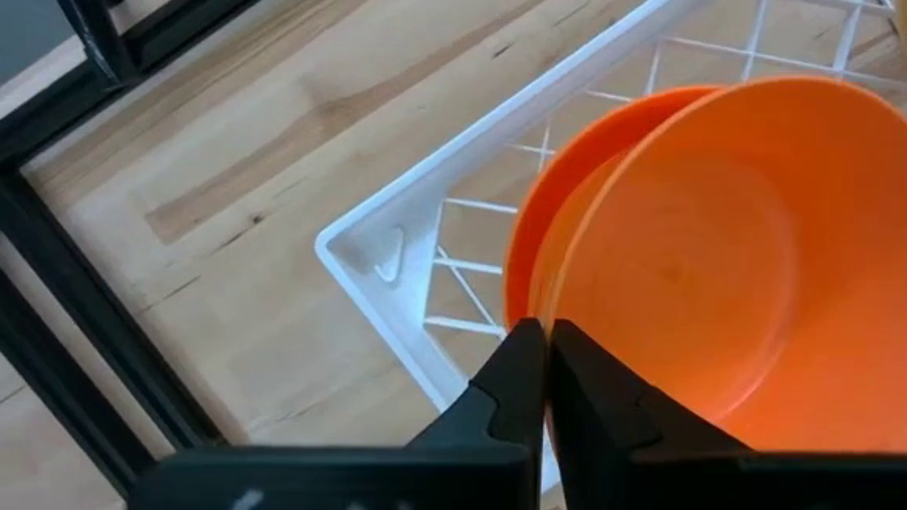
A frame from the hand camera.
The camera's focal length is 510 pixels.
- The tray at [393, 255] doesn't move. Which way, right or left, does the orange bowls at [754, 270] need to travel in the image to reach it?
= left
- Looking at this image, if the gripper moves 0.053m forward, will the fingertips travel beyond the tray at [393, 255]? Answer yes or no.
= No
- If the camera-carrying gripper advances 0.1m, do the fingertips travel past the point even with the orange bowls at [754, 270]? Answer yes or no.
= Yes
